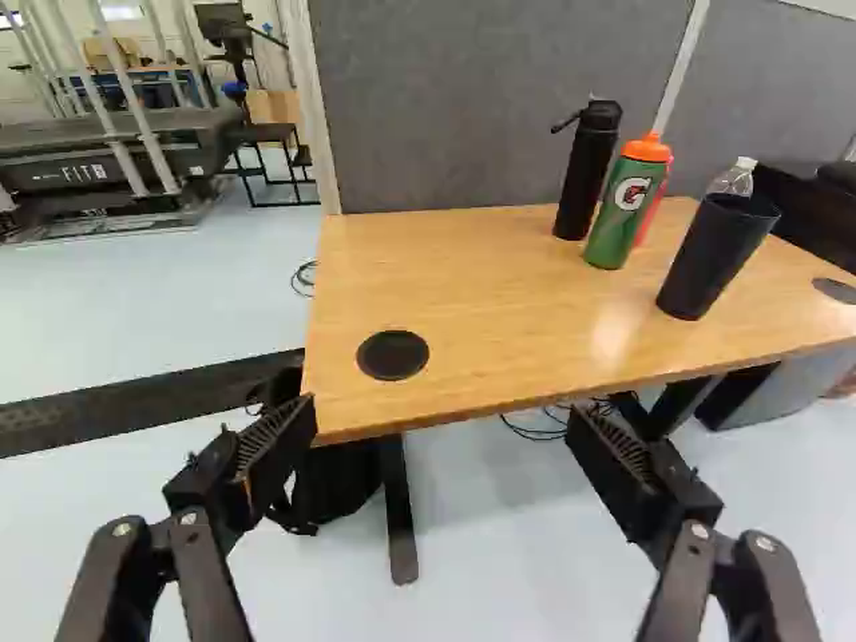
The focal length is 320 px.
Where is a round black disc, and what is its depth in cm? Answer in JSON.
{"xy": [391, 353], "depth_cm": 41.4}
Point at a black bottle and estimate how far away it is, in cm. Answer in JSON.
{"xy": [587, 175], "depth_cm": 61.8}
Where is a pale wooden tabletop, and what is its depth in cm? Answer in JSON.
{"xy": [468, 296], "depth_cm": 52.7}
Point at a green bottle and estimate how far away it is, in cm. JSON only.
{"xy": [618, 216], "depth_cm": 54.6}
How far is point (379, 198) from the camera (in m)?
0.80
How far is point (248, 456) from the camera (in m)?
0.13
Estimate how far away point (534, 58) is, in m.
0.69
